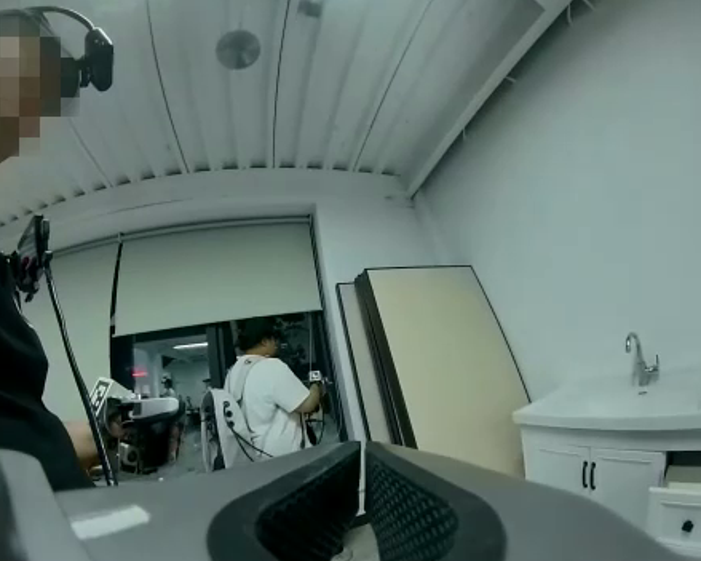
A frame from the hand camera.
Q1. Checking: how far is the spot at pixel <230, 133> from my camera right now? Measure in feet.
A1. about 5.6 ft

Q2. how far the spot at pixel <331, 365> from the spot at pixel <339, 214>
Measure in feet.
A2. about 4.4 ft

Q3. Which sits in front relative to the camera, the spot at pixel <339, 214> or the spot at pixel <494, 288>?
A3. the spot at pixel <494, 288>

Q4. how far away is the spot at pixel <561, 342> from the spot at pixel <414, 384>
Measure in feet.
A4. about 3.1 ft

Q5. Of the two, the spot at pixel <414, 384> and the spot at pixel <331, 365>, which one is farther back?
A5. the spot at pixel <331, 365>

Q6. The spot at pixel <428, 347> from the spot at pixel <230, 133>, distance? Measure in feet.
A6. about 6.9 ft

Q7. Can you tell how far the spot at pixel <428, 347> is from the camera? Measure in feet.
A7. about 4.4 ft

